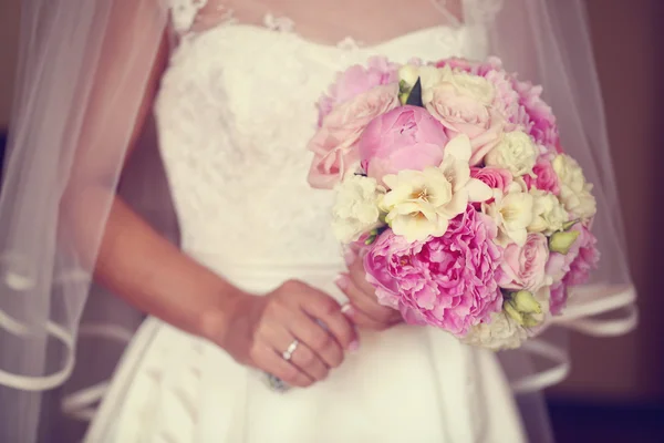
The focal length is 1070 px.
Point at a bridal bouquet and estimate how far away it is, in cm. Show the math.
Pixel: (455, 196)
Opposite edges: (351, 68), (554, 313)
Size in pixels = √((554 - 351)² + (313 - 68)²) = 318 px
Actual size ≈ 26.7 cm
Depth = focal length × actual size / size in pixels = 1070 × 26.7 / 318 = 89.8 cm
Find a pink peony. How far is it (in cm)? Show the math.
Pixel: (441, 274)
Opposite edges: (367, 279), (498, 270)
Size in pixels = √((498 - 367)² + (279 - 270)²) = 131 px
Actual size ≈ 10.7 cm
Depth = focal length × actual size / size in pixels = 1070 × 10.7 / 131 = 87.4 cm
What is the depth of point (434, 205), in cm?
86.5
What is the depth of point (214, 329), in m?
1.07
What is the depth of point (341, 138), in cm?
92.9
